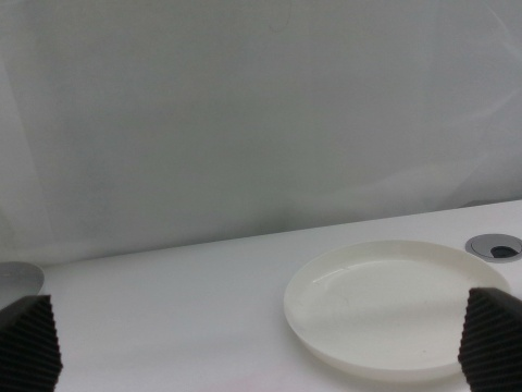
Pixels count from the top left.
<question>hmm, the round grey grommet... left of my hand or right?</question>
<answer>right</answer>
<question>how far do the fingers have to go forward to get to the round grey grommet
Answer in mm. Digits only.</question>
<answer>345</answer>
